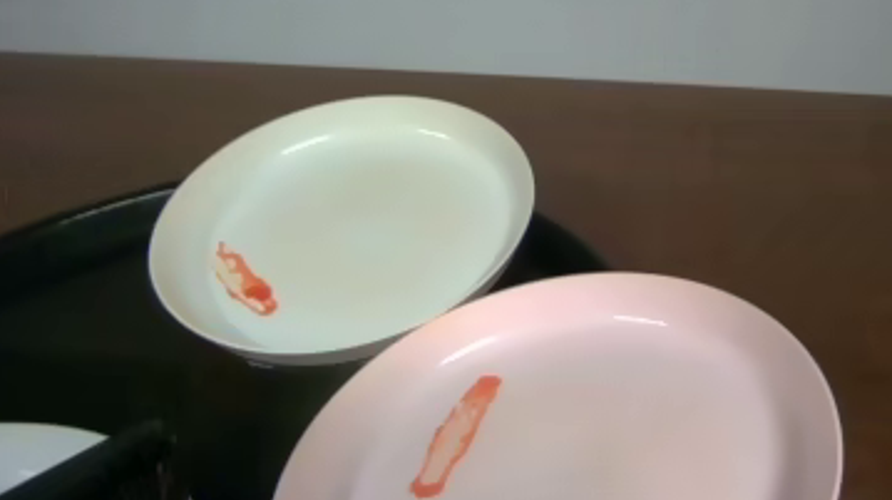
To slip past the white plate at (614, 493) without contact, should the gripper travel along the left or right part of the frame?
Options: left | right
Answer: left
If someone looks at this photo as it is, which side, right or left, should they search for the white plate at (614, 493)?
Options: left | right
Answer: right
